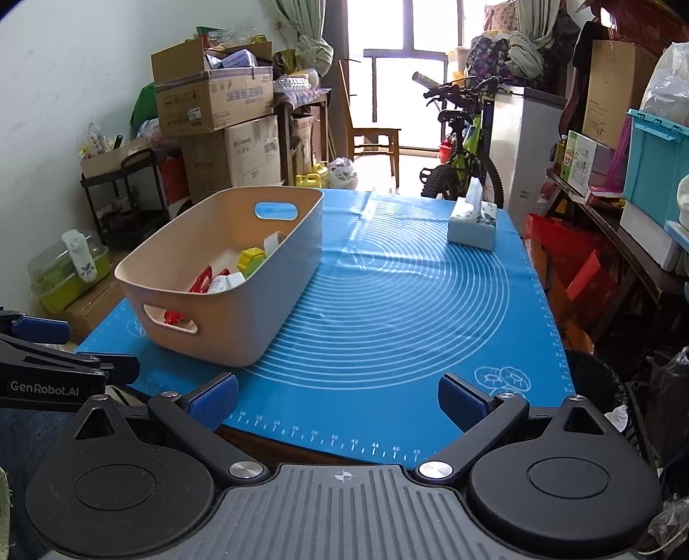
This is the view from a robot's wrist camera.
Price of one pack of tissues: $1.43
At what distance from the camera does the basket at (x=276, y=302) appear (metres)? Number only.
0.362
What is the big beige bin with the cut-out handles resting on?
A blue mat on the table
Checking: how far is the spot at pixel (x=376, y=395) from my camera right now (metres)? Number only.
0.327
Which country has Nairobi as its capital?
Kenya
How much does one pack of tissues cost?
One pack of tissues costs $1.43.
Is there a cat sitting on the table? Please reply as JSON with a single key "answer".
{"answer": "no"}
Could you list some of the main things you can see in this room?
I can see a table with a blue mat, a beige bin, a tissue box, cardboard boxes, a bicycle, a wooden chair and a black and grey gripper.
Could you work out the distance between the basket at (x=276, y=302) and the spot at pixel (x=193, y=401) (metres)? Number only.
0.275
